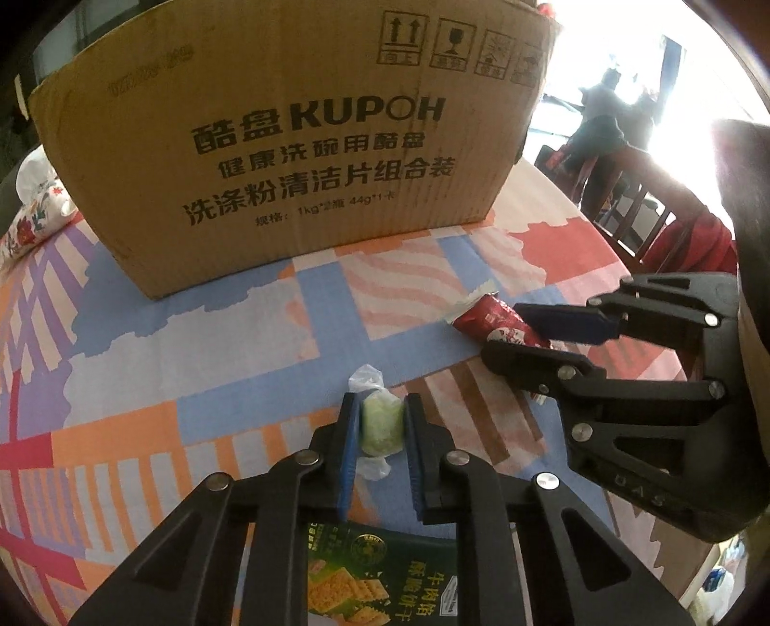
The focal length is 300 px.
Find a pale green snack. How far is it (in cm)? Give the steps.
Location: (383, 409)
Edges: (381, 389), (381, 456)
Span in pixels = 456 - 389 = 67 px
Actual span ≈ 2.7 cm
Depth = focal length * actual span / span in pixels = 300 * 2.7 / 67 = 12.1 cm
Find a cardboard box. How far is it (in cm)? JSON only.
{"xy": [215, 137], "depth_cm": 8.1}
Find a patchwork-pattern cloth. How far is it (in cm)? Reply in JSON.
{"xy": [145, 436], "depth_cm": 10.8}
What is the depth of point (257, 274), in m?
0.157
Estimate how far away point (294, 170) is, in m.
0.111
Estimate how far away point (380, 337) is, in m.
0.145
